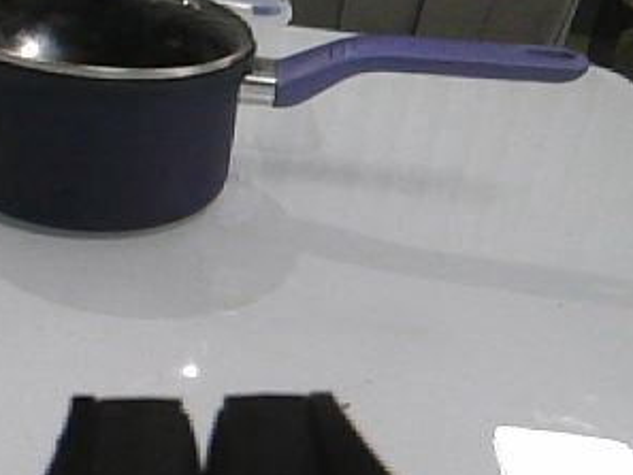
What is the distance between the camera and the surface at (359, 101)? Roughly is fine.
=> 763 millimeters
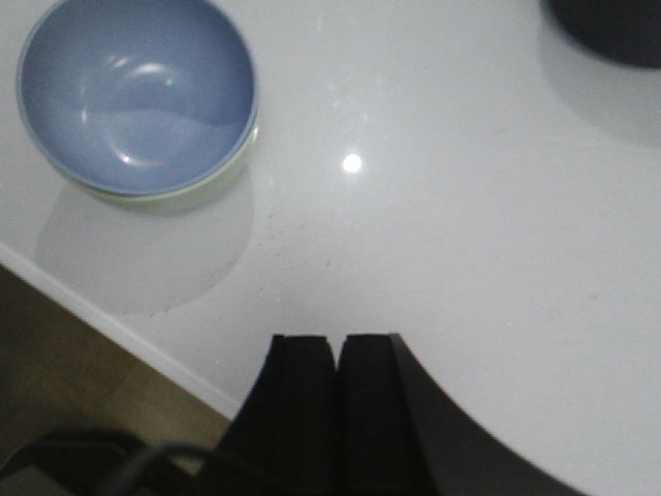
What is the distance between the camera and the surface at (419, 134)? Roughly is fine.
=> 386 millimeters
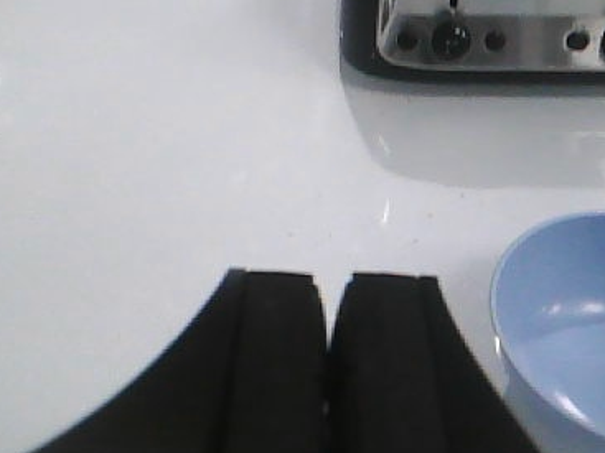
What is the distance between the camera and the surface at (215, 203)? Roughly is fine.
=> 511 millimeters
